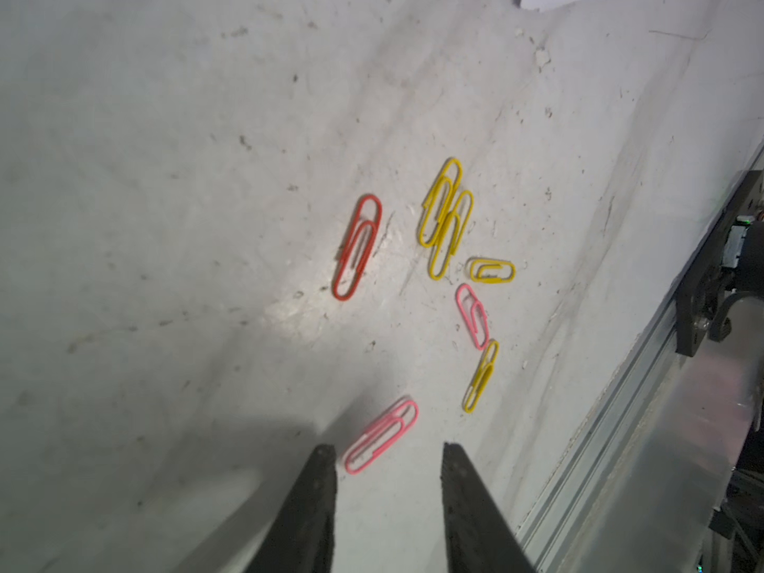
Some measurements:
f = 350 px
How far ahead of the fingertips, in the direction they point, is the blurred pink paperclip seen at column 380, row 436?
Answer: 0.014m.
